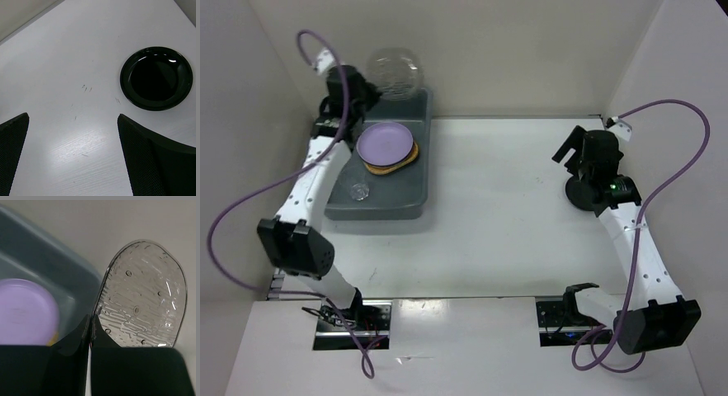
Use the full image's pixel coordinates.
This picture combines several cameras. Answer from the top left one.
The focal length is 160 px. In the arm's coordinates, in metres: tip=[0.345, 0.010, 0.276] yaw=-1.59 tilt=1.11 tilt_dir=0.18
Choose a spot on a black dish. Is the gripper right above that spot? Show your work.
Black dish: at (156, 78)
Going straight down, the gripper lands at: (115, 124)
Offset right in the image ≈ 0.097 m
Offset up in the image ≈ 0.104 m
Image right, in the arm's axes = (cos(yaw), sin(yaw)) = (cos(-1.59), sin(-1.59)) = (-0.019, -1.000)
Image up, in the arm's axes = (-sin(yaw), cos(yaw)) = (1.000, -0.019)
Move = offset right × image right + offset up × image up = 0.097 × (-0.019, -1.000) + 0.104 × (1.000, -0.019) = (0.102, -0.099) m
Target = tip + move = (0.345, 0.010) + (0.102, -0.099) = (0.447, -0.089) m
Length of the move = √(0.102² + (-0.099)²) = 0.142 m
Lined up (within 0.02 m)? 0.142 ≥ 0.02, so no
